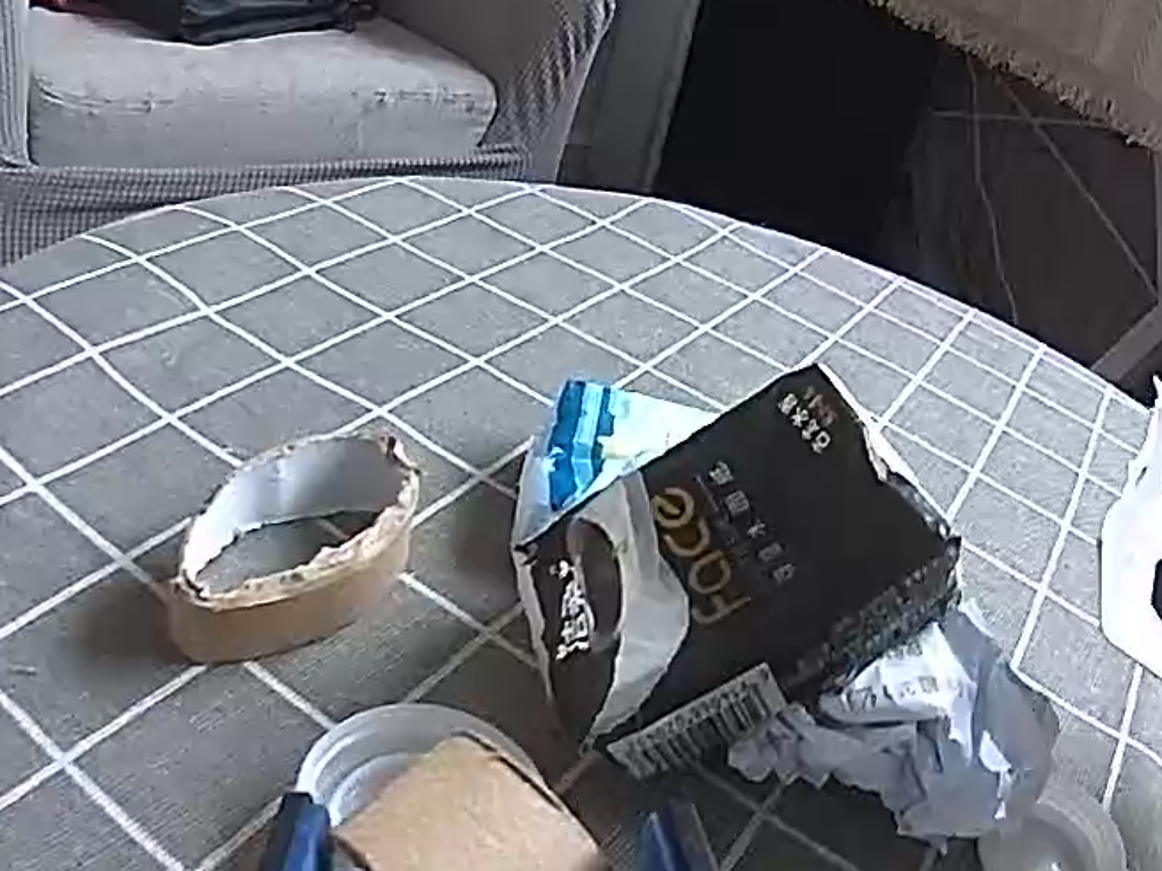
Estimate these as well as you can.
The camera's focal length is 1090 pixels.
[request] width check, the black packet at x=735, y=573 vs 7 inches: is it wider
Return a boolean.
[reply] False
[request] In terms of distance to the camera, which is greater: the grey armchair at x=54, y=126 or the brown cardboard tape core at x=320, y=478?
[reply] The grey armchair
